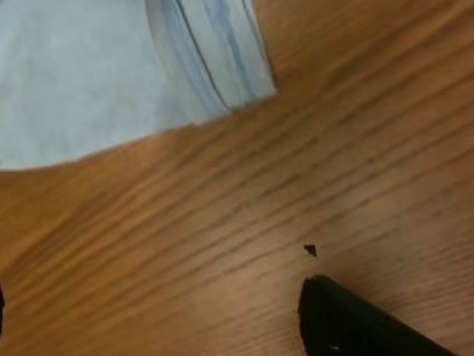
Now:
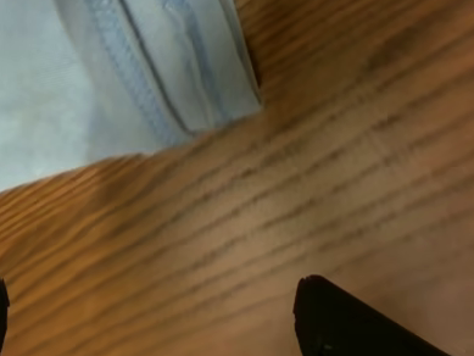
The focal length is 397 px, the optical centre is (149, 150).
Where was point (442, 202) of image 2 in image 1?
[386, 176]
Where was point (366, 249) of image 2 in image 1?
[335, 212]
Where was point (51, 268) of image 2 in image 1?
[104, 228]
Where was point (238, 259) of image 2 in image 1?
[244, 219]
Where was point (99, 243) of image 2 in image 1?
[142, 207]
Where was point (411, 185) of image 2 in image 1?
[364, 164]
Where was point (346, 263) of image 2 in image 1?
[322, 223]
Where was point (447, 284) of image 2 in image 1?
[394, 239]
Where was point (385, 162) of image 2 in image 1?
[346, 147]
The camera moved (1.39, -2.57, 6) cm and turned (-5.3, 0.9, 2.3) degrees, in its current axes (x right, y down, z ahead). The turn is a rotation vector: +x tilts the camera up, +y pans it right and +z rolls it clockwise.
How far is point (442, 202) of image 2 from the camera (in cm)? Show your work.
In image 1: (386, 176)
Lens distortion: small
Corrected for the turn = (386, 176) rotated by (5.3, -0.9, -2.3) degrees = (378, 130)
Shift in y = 130 - 202 = -72 px
Pixels from centre = 130 - 150 = -20 px
Depth = (focal length * move down - pixels from centre * move ahead) / shift = (397 * (-2.57) - (-20) * 6) / (-72) = (-1020.29 - (-120)) / (-72) = -900.29 / (-72) = 12.5 cm
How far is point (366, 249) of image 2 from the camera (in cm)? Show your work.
In image 1: (335, 212)
Lens distortion: small
Corrected for the turn = (335, 212) rotated by (5.3, -0.9, -2.3) degrees = (327, 167)
Shift in y = 167 - 249 = -82 px
Pixels from centre = 167 - 150 = 17 px
Depth = (focal length * move down - pixels from centre * move ahead) / shift = (397 * (-2.57) - 17 * 6) / (-82) = (-1020.29 - 102) / (-82) = -1122.29 / (-82) = 13.7 cm
